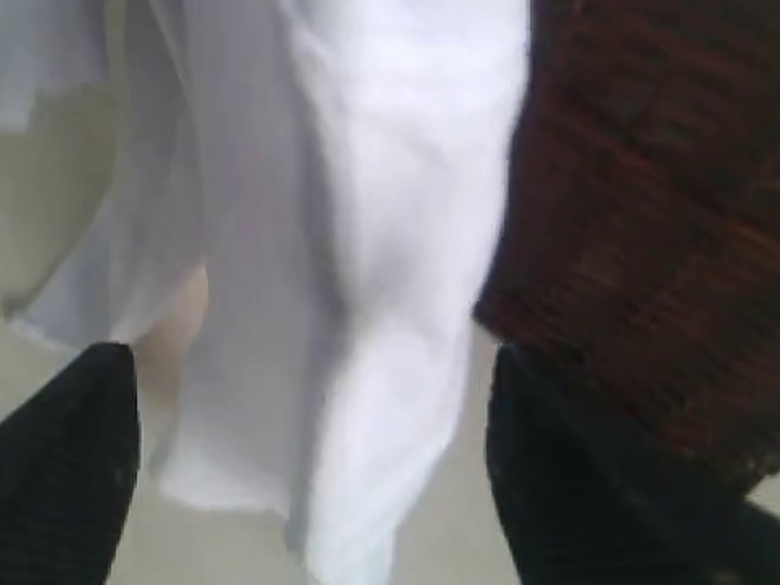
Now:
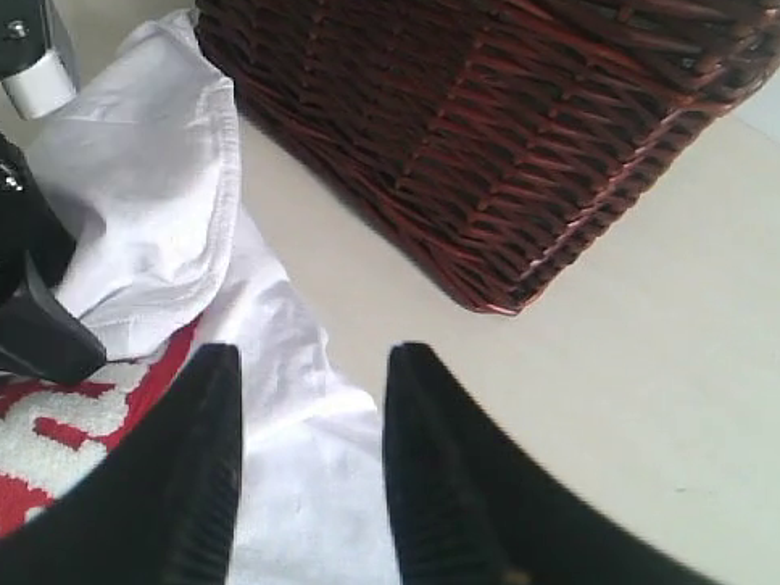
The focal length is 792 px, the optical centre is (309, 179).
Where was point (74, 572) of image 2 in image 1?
on the gripper
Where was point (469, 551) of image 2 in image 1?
on the gripper
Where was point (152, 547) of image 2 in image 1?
on the gripper
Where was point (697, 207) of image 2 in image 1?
out of view
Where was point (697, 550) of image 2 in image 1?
out of view
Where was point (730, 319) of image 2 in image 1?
out of view
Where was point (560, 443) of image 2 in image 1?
out of view
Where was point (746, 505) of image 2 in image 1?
out of view
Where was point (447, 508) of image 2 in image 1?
on the gripper
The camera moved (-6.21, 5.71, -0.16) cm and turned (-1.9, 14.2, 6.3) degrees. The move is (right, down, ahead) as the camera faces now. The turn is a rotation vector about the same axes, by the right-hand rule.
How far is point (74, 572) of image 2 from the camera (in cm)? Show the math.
Same point in image 1: it moves with the camera, so can't triangulate
Depth ≈ 6.3 cm
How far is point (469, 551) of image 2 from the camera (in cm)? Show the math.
Same point in image 1: it moves with the camera, so can't triangulate
Depth ≈ 7.0 cm
